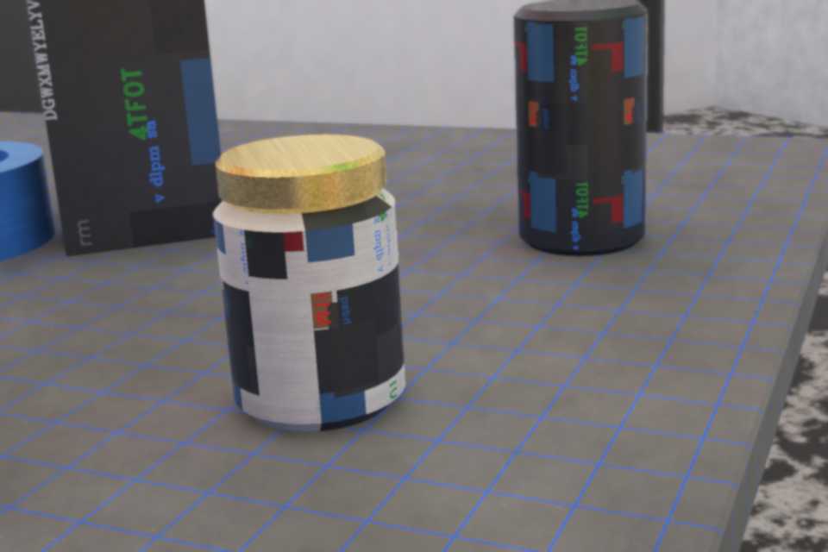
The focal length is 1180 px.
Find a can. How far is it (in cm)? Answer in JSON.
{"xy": [581, 125], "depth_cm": 57.1}
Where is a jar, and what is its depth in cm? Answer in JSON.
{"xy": [310, 280], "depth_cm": 39.6}
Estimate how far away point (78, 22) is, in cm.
61.0
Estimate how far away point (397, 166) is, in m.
0.807
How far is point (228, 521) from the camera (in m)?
0.363
